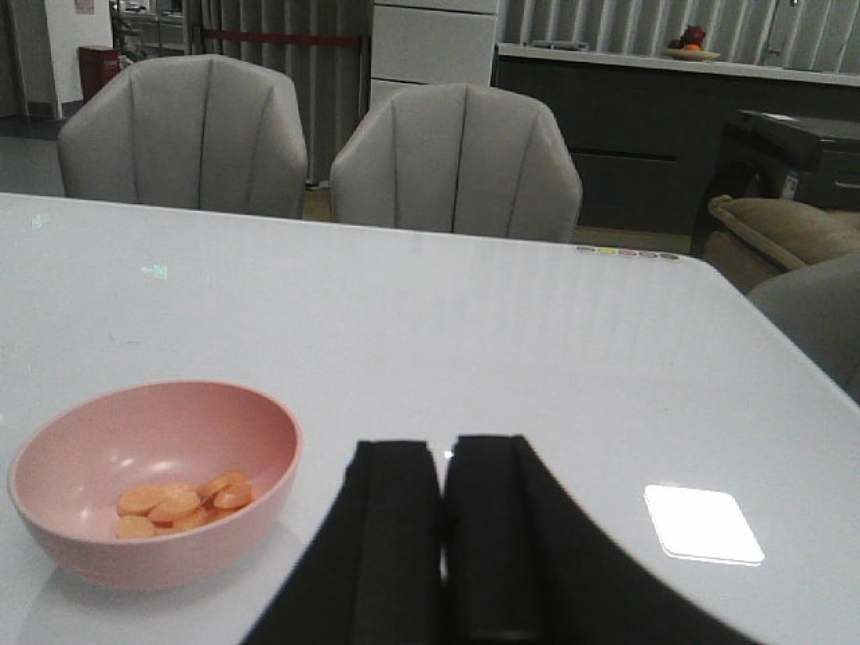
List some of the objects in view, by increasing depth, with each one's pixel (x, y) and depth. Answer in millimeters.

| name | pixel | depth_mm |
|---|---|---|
| pink bowl | [66, 483] | 346 |
| orange carrot slice | [133, 526] | 349 |
| orange carrot slice | [199, 516] | 355 |
| orange carrot slice | [234, 496] | 358 |
| orange carrot slice | [178, 504] | 358 |
| orange carrot slice | [143, 499] | 363 |
| white square | [710, 526] | 401 |
| gray chair | [817, 307] | 694 |
| gray chair | [449, 157] | 1276 |
| brown cushion | [793, 235] | 1302 |
| gray chair | [196, 132] | 1310 |
| brown cushion | [745, 269] | 1405 |
| fruit plate | [691, 55] | 2801 |

